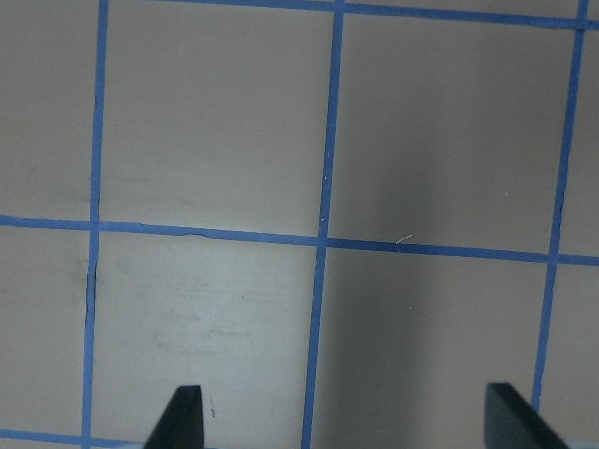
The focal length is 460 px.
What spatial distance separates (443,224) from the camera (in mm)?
477

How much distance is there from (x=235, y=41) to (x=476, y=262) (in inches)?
13.25

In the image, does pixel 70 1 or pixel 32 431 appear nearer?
pixel 70 1

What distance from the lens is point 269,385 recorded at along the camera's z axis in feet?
1.626

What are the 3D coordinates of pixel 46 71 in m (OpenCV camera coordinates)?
(-0.262, -0.158, 0.481)

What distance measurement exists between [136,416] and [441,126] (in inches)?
17.60

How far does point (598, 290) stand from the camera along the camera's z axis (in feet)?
1.561

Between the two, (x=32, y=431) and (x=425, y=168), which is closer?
(x=425, y=168)

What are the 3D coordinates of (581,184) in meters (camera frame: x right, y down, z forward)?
(0.289, -0.041, 0.469)

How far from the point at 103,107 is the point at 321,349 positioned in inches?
13.40

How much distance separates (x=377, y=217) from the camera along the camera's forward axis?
1.573 feet

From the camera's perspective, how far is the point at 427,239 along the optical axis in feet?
1.571

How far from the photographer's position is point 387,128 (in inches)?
18.62

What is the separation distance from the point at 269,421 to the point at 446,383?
19.4 centimetres

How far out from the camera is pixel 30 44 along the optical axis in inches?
18.90

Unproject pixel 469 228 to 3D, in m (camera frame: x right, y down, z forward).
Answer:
(0.176, 0.004, 0.477)

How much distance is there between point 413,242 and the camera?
48.0cm

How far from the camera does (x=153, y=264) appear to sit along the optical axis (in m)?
0.491

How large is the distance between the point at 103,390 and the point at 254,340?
0.570ft

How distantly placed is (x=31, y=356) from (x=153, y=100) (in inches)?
12.04
